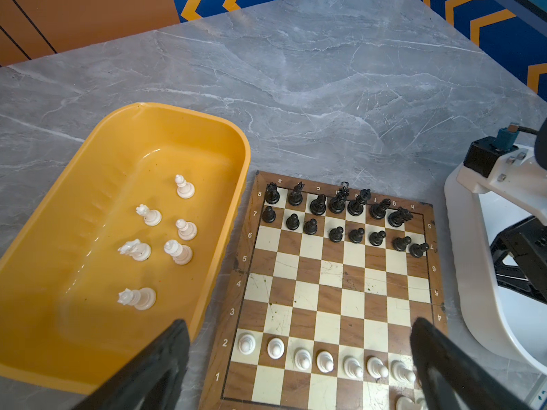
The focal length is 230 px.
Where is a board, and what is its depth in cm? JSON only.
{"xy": [340, 298], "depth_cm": 24.8}
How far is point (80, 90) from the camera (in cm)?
33.8
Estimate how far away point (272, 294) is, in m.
0.24
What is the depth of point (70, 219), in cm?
22.7
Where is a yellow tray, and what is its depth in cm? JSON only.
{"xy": [59, 336], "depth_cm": 21.2}
